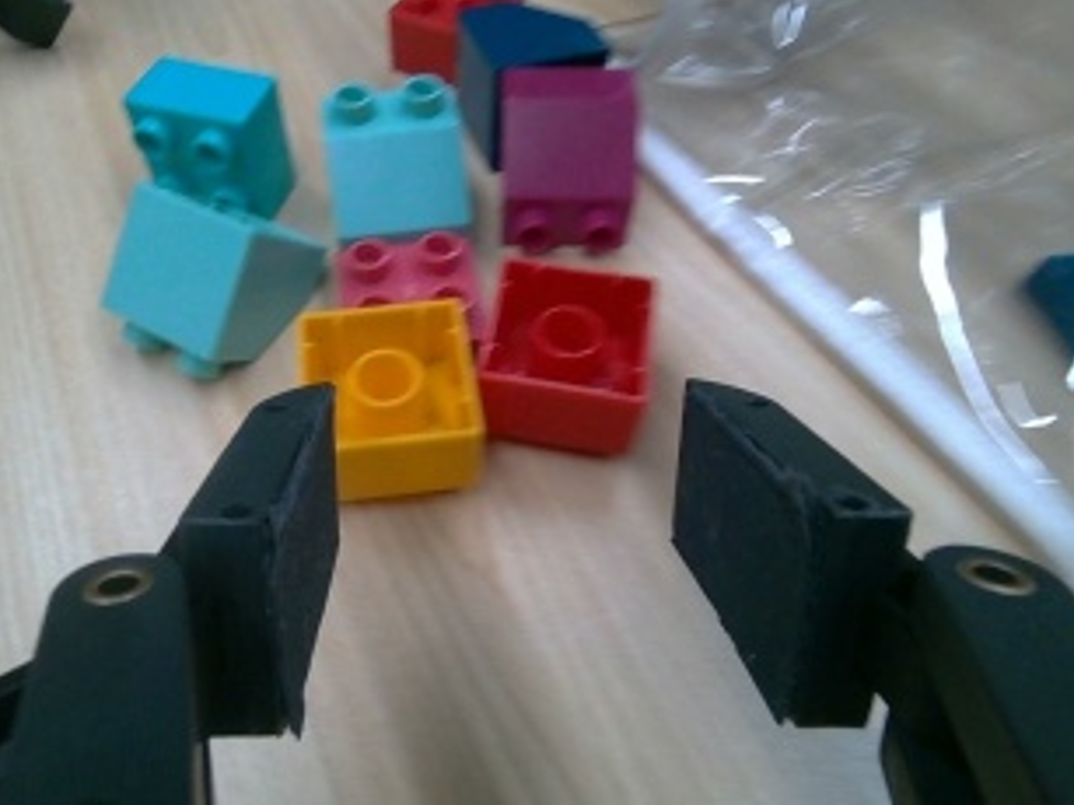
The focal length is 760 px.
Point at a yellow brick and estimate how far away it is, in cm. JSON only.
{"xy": [393, 397], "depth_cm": 14.6}
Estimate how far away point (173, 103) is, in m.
0.175
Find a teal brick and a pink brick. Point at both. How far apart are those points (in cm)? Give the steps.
Teal brick: at (208, 127), depth ≈ 17.4 cm
Pink brick: at (407, 271), depth ≈ 17.4 cm
Difference in the image plane ≈ 5.7 cm
Depth difference = 17.4 − 17.4 = 0.0 cm
Straight-line distance = √(difference in the image plane² + depth difference²) = √(5.7² + 0.0²) = 5.7 cm
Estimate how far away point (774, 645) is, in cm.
7.8
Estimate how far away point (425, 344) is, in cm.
15.1
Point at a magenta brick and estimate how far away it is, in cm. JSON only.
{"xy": [568, 138], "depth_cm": 17.5}
